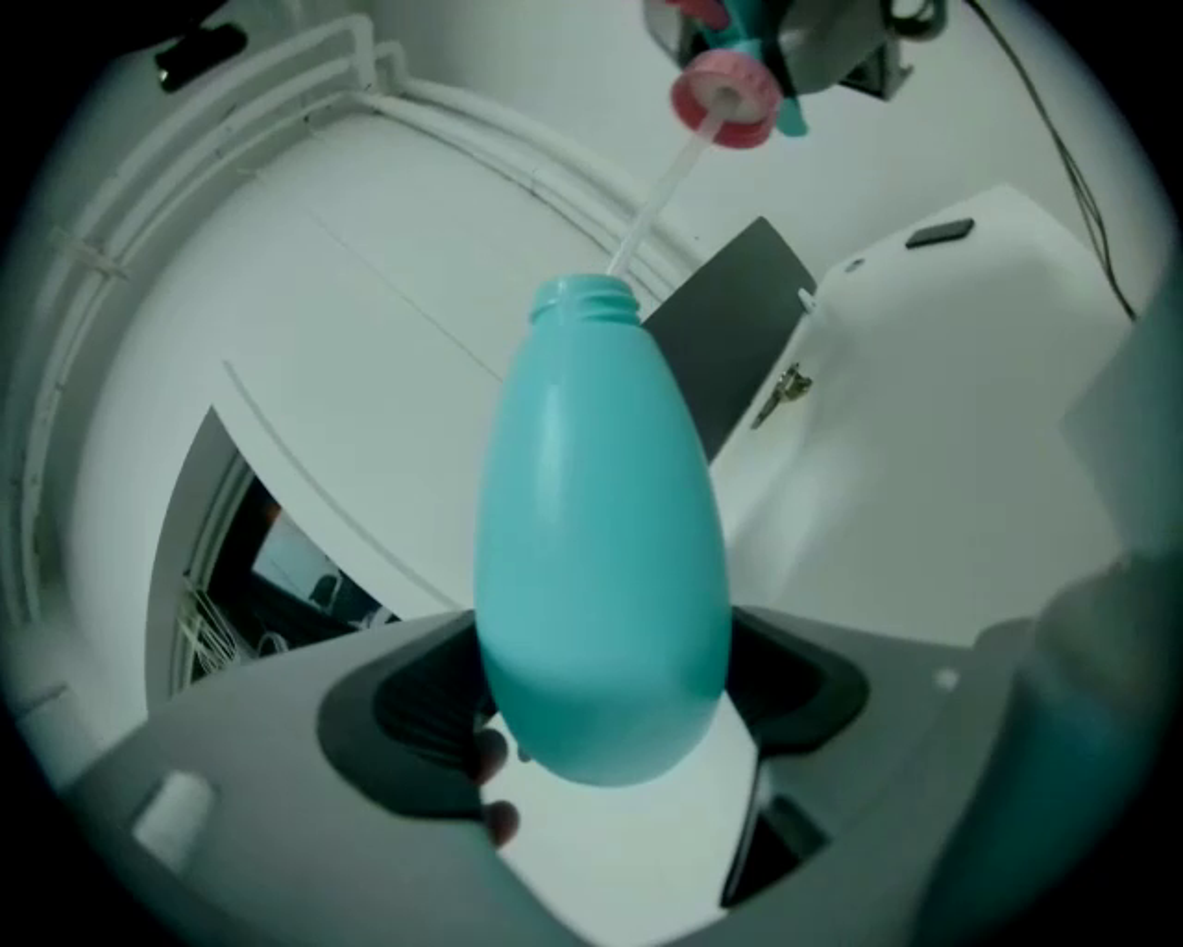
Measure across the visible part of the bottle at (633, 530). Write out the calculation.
Physical size ≈ 7.2 cm
Endpoints: (477, 530), (719, 530)
Apparent size = 719 − 477 = 242 px
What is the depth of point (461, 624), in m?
0.080
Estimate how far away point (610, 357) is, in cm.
7.4
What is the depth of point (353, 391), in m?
0.489
